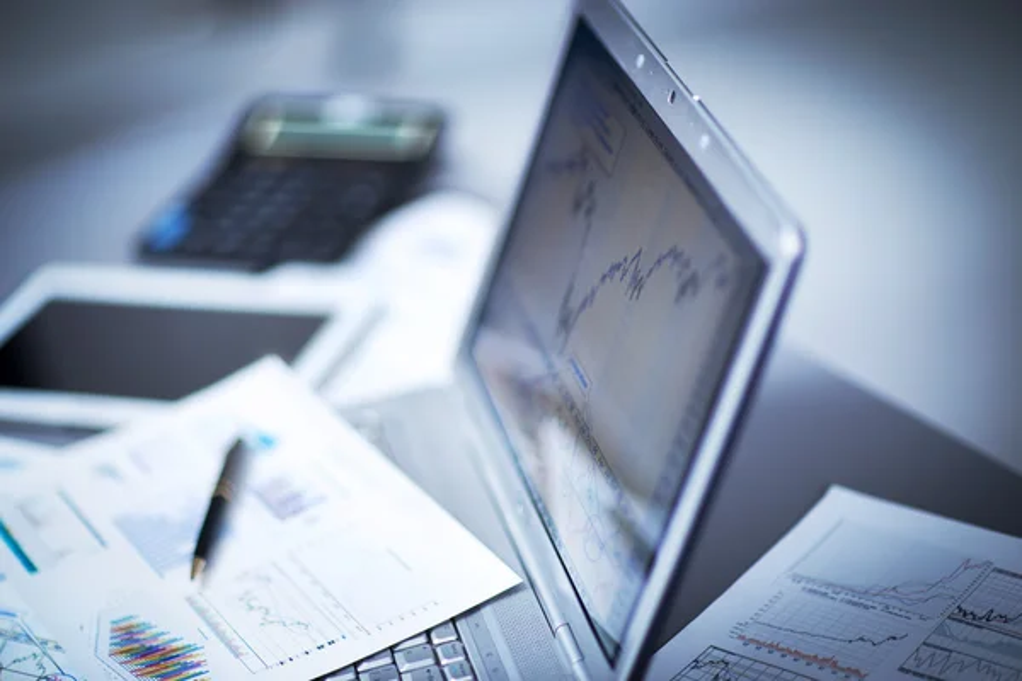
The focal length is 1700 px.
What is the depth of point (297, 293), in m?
0.920
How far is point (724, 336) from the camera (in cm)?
56.4
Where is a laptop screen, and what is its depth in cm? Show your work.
Pixel: (608, 327)
Endpoints: (583, 21), (608, 654)
Size in the image = sqrt((608 - 583)**2 + (654 - 21)**2) = 633 px
Real size ~ 24.2 cm
Distance from the camera = focal length * real size / size in the image = 1700 * 24.2 / 633 = 65.0 cm
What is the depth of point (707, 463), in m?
0.561
